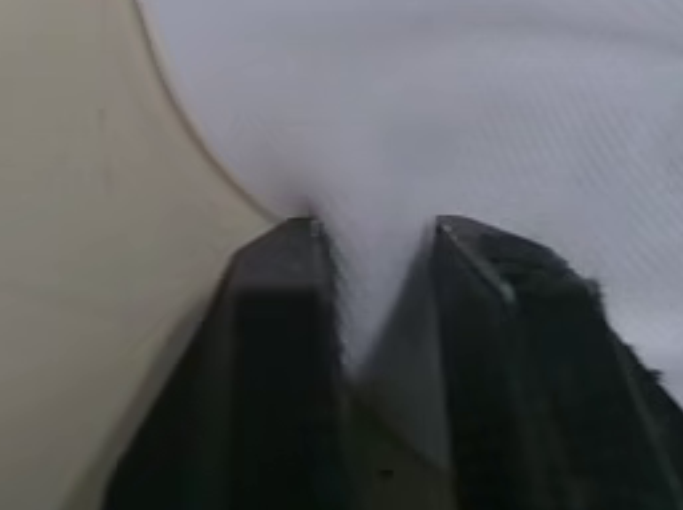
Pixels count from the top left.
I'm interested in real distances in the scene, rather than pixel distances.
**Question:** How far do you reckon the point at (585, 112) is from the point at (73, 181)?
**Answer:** Around 53 mm.

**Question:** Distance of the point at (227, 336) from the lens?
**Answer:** Around 81 mm.

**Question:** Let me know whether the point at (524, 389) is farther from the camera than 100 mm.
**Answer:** No.

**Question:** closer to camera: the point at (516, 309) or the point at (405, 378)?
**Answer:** The point at (516, 309).

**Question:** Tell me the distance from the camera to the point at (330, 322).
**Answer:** Around 80 mm.

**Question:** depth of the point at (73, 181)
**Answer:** Around 99 mm.

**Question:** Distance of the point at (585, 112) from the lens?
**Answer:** Around 111 mm.

